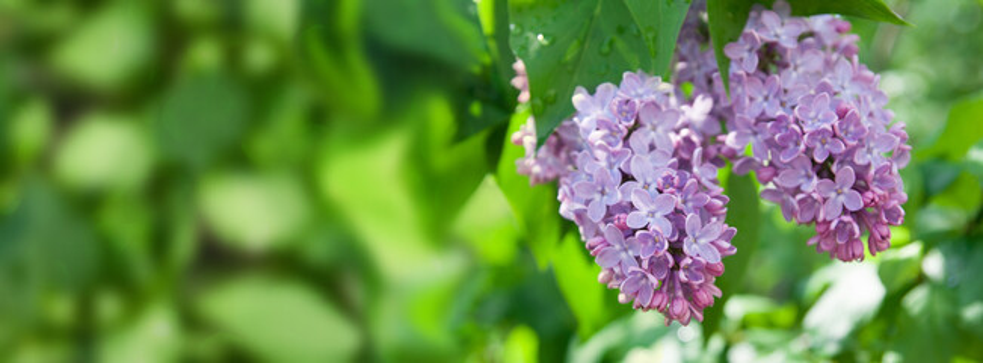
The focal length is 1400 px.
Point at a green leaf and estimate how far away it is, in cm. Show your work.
Pixel: (743, 242)
Edge pixels: (708, 338), (751, 176)
Size in the image = sqrt((751 - 708)^2 + (338 - 176)^2) = 168 px
Physical size: about 6.5 cm
Depth = focal length * physical size / size in the image = 1400 * 6.5 / 168 = 54.2 cm
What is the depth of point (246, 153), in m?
0.531
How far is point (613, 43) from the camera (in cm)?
47.2
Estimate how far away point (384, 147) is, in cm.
55.6
